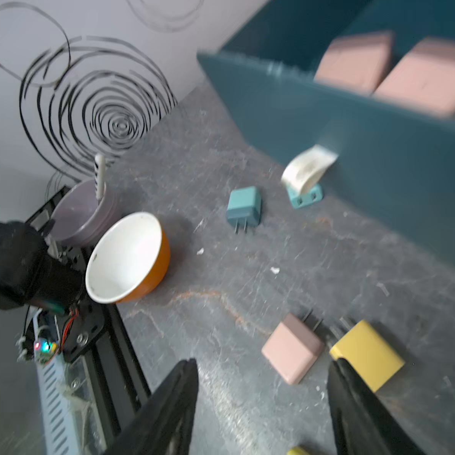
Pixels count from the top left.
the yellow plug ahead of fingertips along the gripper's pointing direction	8.0 centimeters
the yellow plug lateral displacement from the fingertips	8.5 centimeters to the right
